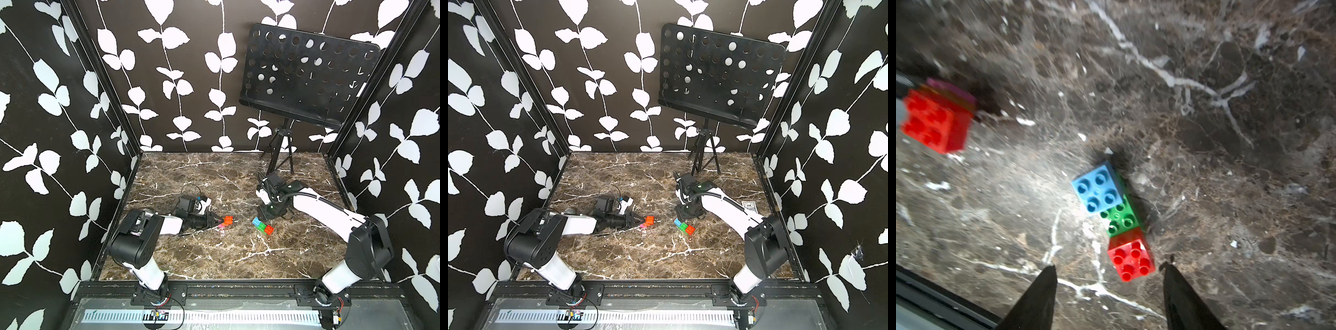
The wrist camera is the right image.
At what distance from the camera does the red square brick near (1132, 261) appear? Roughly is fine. ~157 mm
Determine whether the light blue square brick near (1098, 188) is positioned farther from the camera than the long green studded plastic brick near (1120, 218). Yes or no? no
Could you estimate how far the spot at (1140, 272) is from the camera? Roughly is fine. ~153 mm
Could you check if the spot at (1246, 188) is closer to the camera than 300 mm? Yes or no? yes
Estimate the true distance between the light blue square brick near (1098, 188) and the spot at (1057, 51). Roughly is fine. ~119 mm
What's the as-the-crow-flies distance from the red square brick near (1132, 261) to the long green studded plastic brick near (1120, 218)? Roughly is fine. ~35 mm
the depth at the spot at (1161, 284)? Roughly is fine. ~204 mm
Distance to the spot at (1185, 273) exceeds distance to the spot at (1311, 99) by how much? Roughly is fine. ~42 mm
